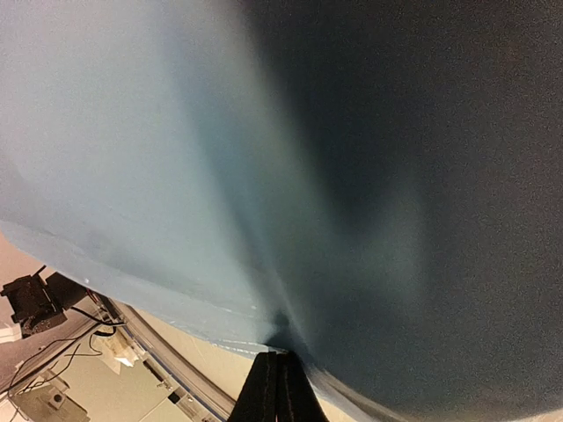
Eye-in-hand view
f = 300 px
**How far does the point at [194, 408] lie from the point of view of this shot, in centimetres? Reply in plain English.**
The range from the camera to the point at [194, 408] is 60.3 cm.

**How far does the point at [41, 323] lie from the point of view of this shot, in centimetres? Reply in plain English.**
The range from the camera to the point at [41, 323] is 34.2 cm.

**How far does the point at [139, 395] lie from the point of view of this shot, in centimetres? Reply in plain English.**
The range from the camera to the point at [139, 395] is 127.6 cm.

